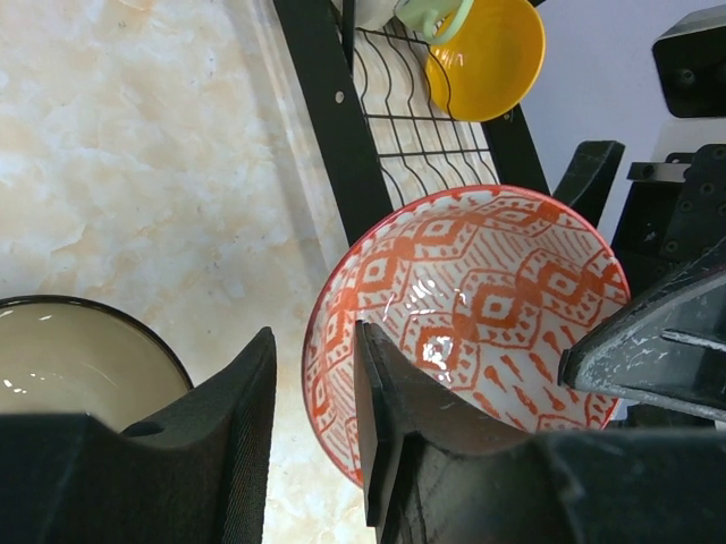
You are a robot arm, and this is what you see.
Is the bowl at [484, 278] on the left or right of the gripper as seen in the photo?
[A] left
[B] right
B
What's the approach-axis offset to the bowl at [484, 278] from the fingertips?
0.024 m
